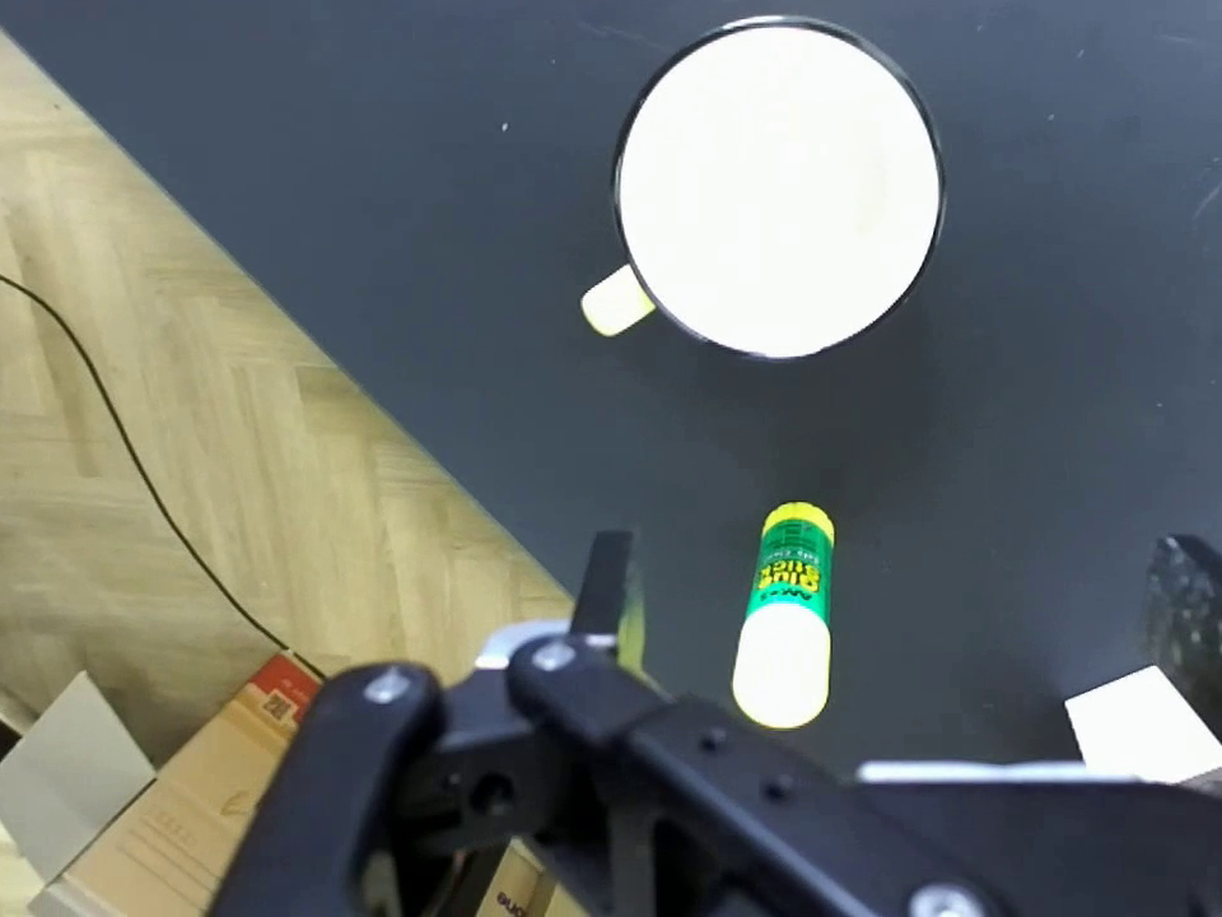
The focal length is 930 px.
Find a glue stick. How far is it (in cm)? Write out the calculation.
Pixel: (783, 653)
Edges: (746, 613), (827, 618)
Size in the image = √((827 - 746)² + (618 - 613)²) = 81 px
Actual size ≈ 2.8 cm
Depth = focal length × actual size / size in the image = 930 × 2.8 / 81 = 32.1 cm
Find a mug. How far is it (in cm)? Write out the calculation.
Pixel: (777, 148)
Edges: (615, 164), (943, 210)
Size in the image = √((943 - 615)² + (210 - 164)²) = 331 px
Actual size ≈ 9.3 cm
Depth = focal length × actual size / size in the image = 930 × 9.3 / 331 = 26.1 cm
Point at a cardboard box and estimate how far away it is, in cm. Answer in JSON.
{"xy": [143, 874], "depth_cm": 105.7}
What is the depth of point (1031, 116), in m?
0.327
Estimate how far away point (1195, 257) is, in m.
0.337
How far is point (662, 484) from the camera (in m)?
0.398
